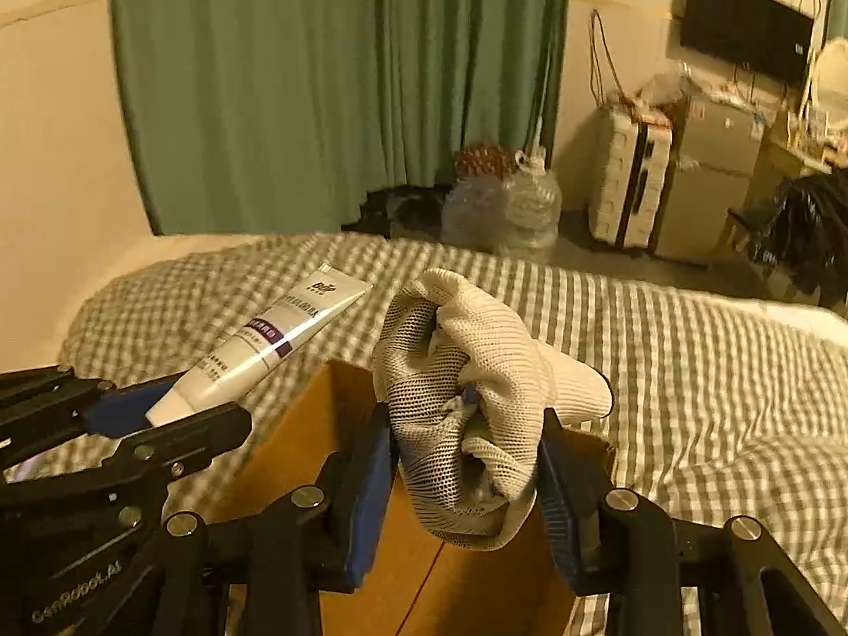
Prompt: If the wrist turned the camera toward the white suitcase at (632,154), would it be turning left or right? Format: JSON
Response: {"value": "right"}

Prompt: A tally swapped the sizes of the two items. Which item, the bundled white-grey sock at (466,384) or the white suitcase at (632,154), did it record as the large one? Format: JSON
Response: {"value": "the bundled white-grey sock"}

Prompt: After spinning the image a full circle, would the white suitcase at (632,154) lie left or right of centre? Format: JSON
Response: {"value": "right"}

